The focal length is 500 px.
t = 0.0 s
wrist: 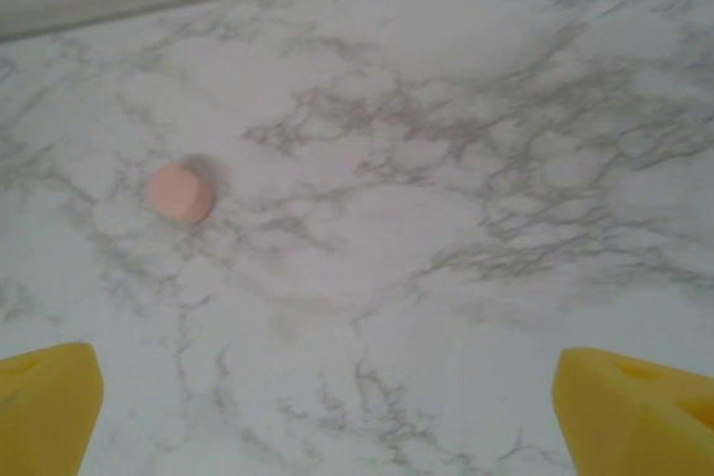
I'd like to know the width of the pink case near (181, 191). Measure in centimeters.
4.0 centimeters
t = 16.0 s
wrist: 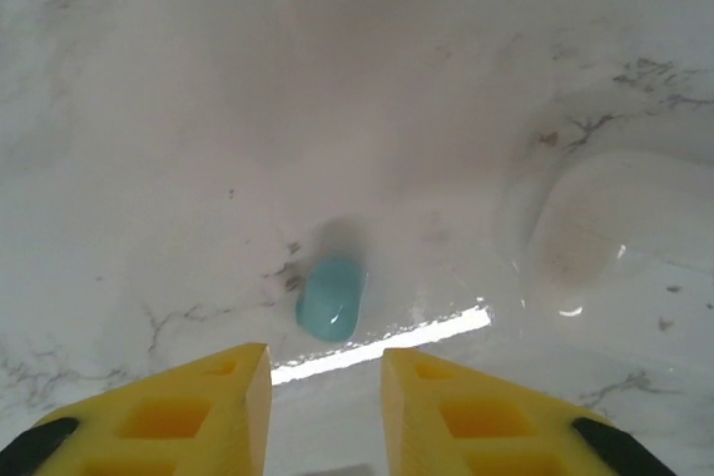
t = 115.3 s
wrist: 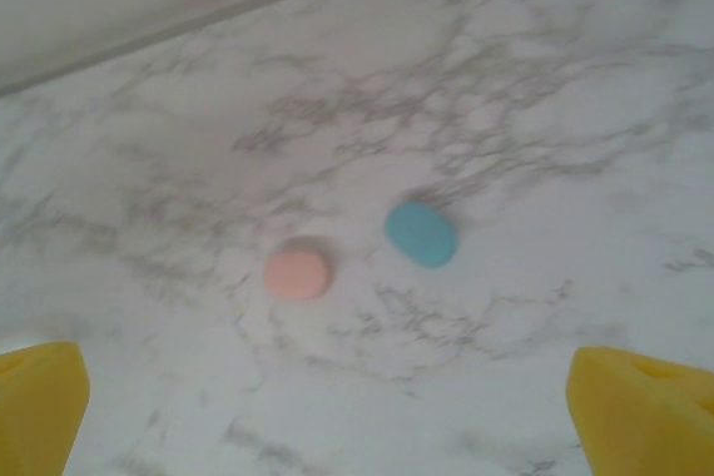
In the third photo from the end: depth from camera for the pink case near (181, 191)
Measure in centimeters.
38.6 centimeters
